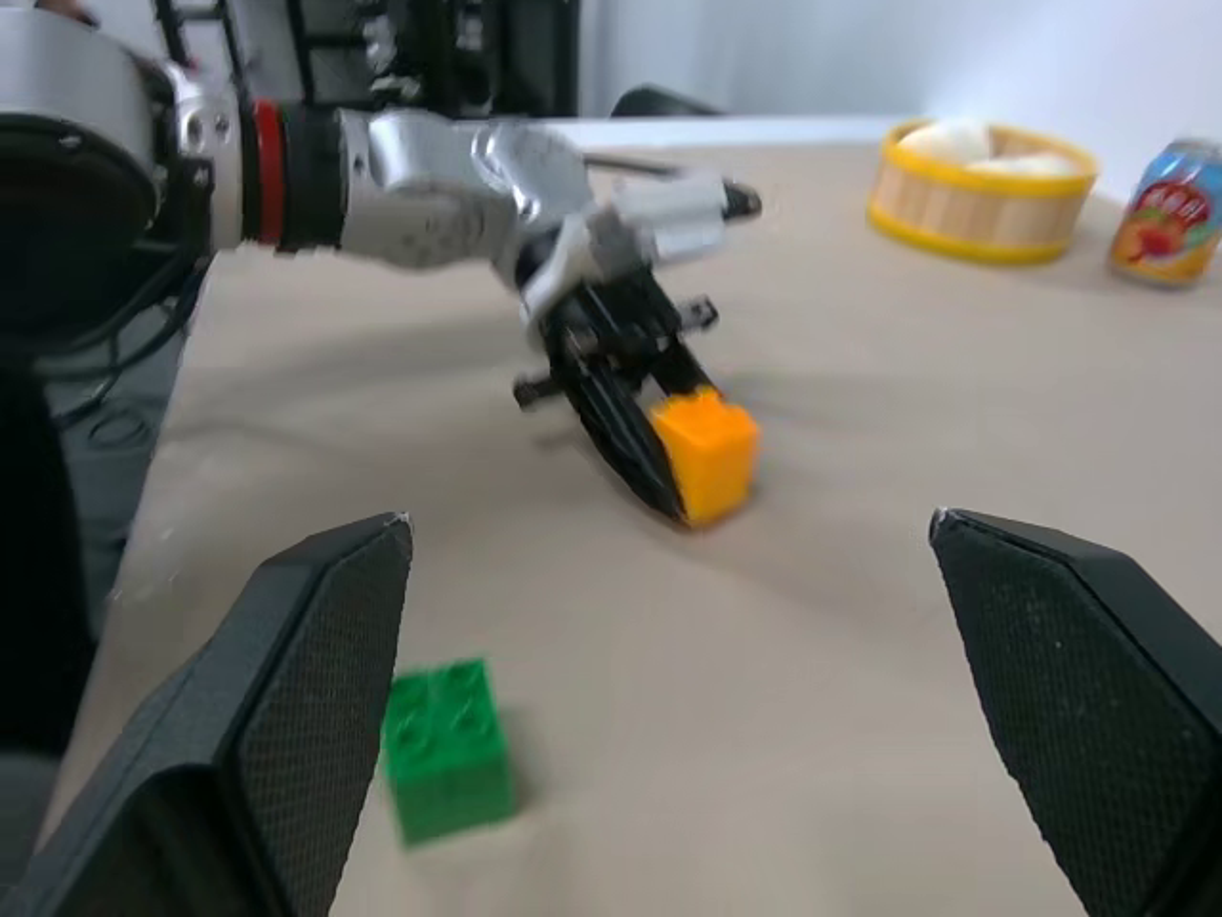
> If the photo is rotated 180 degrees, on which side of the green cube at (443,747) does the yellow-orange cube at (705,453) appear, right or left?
left
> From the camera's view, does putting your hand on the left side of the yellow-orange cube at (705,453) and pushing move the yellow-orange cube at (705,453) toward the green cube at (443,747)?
no
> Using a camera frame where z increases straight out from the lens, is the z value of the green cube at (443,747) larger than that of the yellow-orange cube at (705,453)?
no
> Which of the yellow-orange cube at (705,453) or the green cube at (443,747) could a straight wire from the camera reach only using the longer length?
the yellow-orange cube
